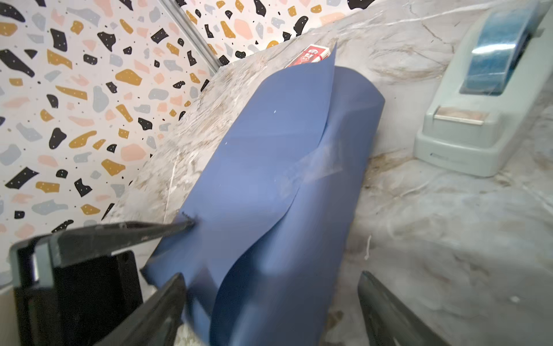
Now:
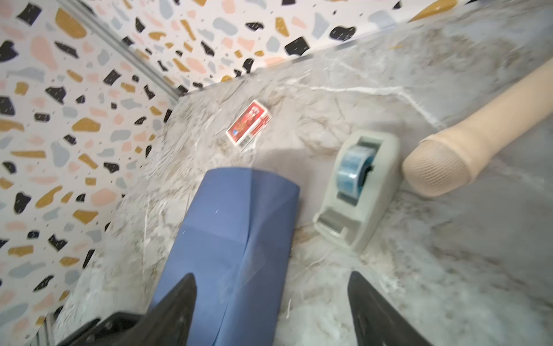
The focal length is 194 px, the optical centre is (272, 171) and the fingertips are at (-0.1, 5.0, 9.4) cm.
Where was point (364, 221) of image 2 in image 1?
[520, 112]
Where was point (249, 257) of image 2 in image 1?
[328, 148]
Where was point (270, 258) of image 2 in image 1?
[348, 167]
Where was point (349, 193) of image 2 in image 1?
[495, 74]
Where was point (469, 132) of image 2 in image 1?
out of view
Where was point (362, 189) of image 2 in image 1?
[515, 69]
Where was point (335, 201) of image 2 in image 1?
[457, 98]
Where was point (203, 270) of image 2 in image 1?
[255, 173]
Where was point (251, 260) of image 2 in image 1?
[330, 152]
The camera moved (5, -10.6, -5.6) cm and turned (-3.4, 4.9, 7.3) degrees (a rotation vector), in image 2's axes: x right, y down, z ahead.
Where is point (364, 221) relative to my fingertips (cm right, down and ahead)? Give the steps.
Match in image 1: (520, 112)
Lens distortion: small
Corrected for the turn = (520, 112) rotated by (3.4, -4.9, -7.3) degrees = (476, 77)
Disparity in y = 77 − 221 = -144 px
Pixels from centre = 77 − 171 = -94 px
Depth = (focal length × move down − pixels from centre × move ahead) / disparity = (194 × (-10.6) − (-94) × (-5.6)) / (-144) = (-2056.4 − 526.4) / (-144) = -2582.8 / (-144) = 17.9 cm
Right of the camera ≈ 8.5 cm
Down from the camera ≈ 4.4 cm
Offset = (right, down, depth) − fingertips = (8.5, 4.4, 17.9) − (-0.1, 5.0, 9.4) = (8.6, -0.6, 8.5) cm
Between the fingers? no
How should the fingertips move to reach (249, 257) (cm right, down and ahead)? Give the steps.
Match in image 1: (328, 148)
Lens distortion: small
Corrected for the turn = (328, 148) rotated by (3.4, -4.9, -7.3) degrees = (307, 131)
Disparity in y = 131 − 257 = -126 px
Pixels from centre = 131 − 171 = -40 px
Depth = (focal length × move down − pixels from centre × move ahead) / disparity = (194 × (-10.6) − (-40) × (-5.6)) / (-126) = (-2056.4 − 224) / (-126) = -2280.4 / (-126) = 18.1 cm
Right of the camera ≈ -2.1 cm
Down from the camera ≈ 7.5 cm
Offset = (right, down, depth) − fingertips = (-2.1, 7.5, 18.1) − (-0.1, 5.0, 9.4) = (-2.0, 2.5, 8.7) cm
Between the fingers? no
